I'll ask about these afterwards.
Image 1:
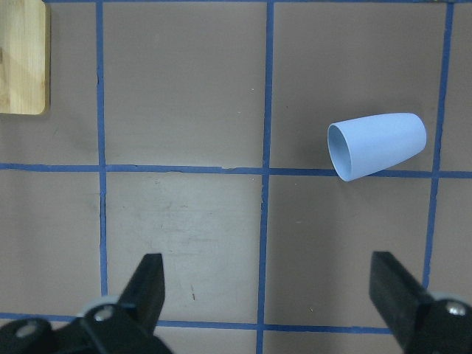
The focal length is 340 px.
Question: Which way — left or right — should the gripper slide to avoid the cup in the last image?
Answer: Left.

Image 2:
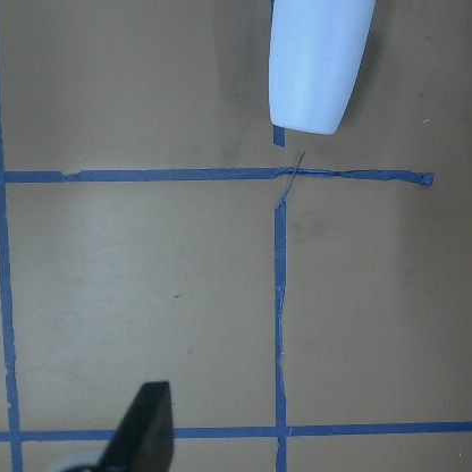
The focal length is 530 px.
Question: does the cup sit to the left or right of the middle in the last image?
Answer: Right.

